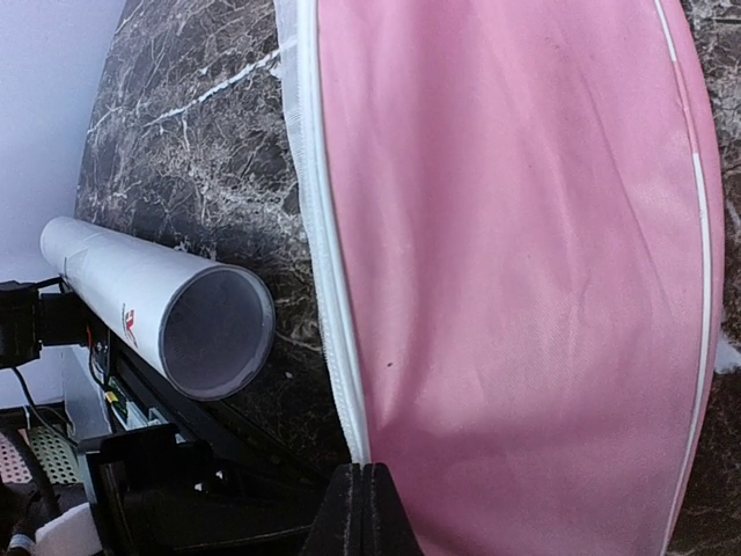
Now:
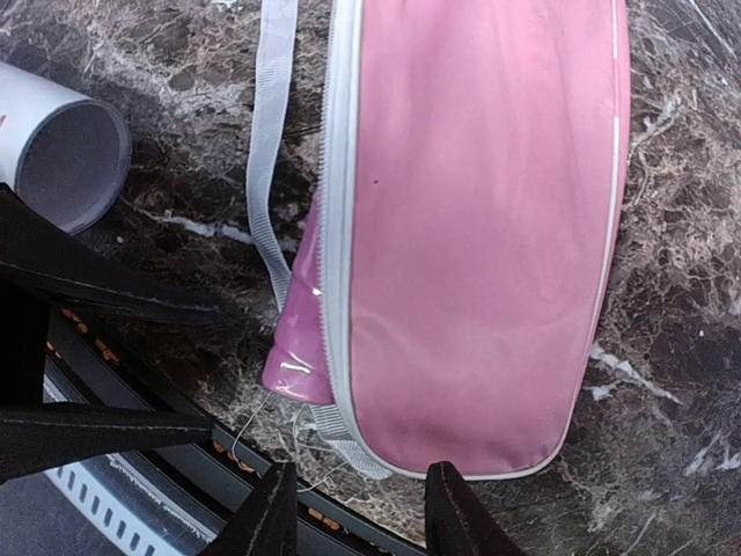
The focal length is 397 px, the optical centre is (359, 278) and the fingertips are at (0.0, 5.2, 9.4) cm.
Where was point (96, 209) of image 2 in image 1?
[255, 361]
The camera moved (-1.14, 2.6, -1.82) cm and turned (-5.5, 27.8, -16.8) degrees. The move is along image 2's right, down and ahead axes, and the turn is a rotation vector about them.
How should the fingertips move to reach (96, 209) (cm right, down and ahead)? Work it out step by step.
Same point in image 1: (255, 361)
Lens distortion: too large to triangulate
Depth ≈ 16.3 cm
Right of the camera ≈ -12.9 cm
Down from the camera ≈ -3.4 cm
Offset = (right, down, depth) - fingertips = (-12.9, -3.4, 16.3) - (0.0, 5.2, 9.4) = (-12.9, -8.6, 6.9) cm
Between the fingers? no
